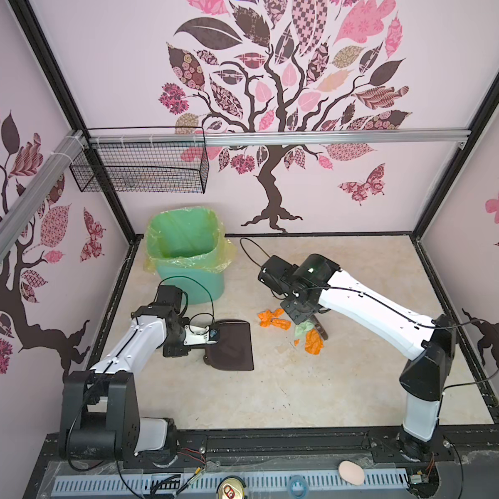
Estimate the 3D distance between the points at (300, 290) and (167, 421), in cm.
42.3
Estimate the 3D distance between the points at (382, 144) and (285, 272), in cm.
66.0
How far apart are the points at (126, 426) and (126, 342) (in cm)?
14.0
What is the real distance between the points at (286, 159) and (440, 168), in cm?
55.3
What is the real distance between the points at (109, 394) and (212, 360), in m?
0.457
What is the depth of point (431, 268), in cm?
118.7
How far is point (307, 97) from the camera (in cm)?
86.8
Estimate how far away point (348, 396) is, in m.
0.843
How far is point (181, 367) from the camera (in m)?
0.894
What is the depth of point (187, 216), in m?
0.954
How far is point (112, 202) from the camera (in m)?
1.087
